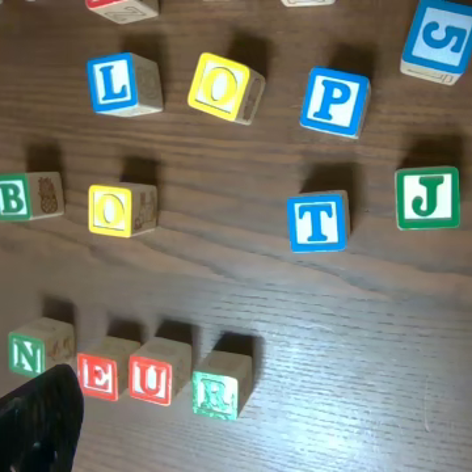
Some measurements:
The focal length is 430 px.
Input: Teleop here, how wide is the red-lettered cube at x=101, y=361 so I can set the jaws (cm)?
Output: That'd be about 3 centimeters.
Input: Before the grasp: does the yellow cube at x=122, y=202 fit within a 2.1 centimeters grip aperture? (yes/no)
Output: no
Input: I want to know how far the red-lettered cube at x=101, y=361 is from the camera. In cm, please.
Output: Around 28 centimeters.
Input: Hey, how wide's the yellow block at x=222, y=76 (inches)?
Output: Around 1 inch, I'd say.
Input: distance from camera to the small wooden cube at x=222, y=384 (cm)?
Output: Looks like 26 centimeters.
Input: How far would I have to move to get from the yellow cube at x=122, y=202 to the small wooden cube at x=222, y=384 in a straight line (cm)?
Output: 13 centimeters
